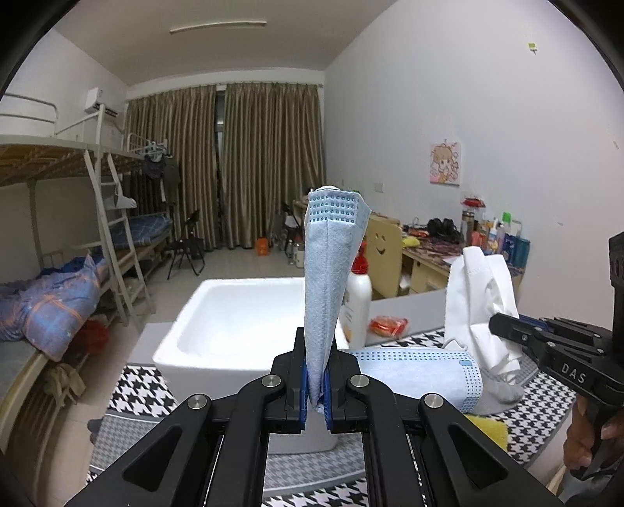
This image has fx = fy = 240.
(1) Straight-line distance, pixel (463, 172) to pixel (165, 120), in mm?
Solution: approx 3976 mm
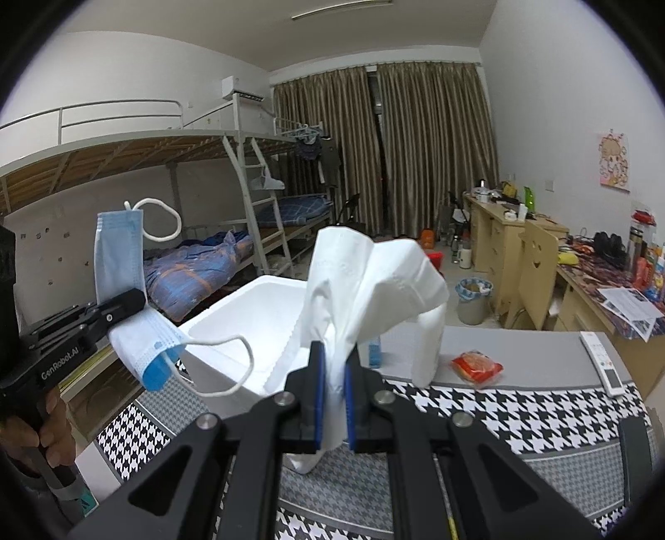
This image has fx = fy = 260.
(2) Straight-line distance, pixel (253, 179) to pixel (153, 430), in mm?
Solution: approx 2076 mm
